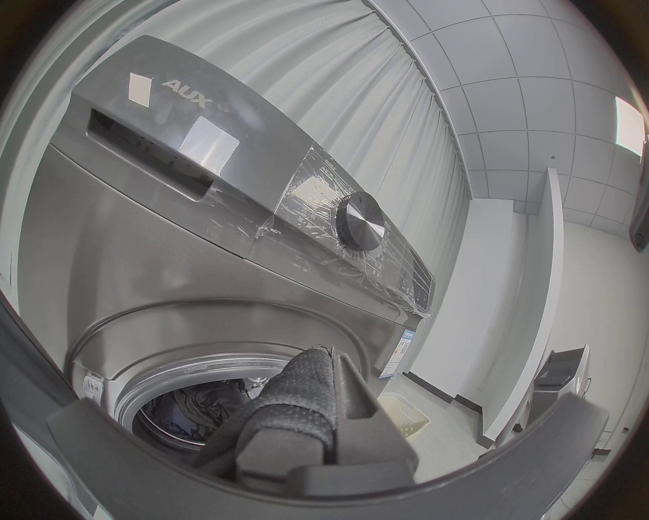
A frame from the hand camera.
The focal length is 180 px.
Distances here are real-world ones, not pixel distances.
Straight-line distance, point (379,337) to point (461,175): 108.7 inches.
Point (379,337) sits 10.4 inches from the camera.
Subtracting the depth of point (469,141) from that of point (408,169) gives -16.7 inches.
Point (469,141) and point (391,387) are 121.5 inches apart.
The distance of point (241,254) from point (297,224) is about 2.0 inches.
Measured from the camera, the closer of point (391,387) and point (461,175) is point (391,387).
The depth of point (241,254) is 5.1 inches.
